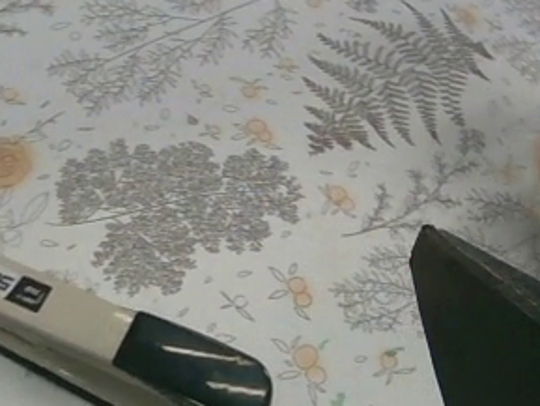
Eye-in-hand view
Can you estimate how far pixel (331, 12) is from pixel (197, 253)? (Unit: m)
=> 0.194 m
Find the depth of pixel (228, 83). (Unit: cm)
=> 42.9 cm
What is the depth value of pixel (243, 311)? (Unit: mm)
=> 370 mm
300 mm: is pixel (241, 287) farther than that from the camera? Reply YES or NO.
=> YES
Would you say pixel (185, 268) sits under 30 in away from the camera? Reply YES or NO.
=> YES
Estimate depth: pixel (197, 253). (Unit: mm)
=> 377 mm
